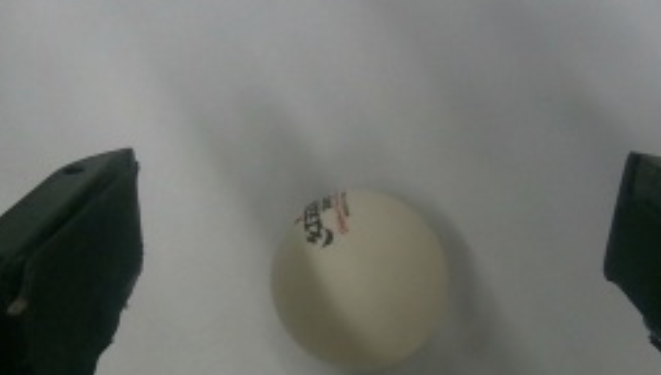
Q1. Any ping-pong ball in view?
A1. yes

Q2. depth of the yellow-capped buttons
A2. not found

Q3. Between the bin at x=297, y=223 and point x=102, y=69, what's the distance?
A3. can't see any bin

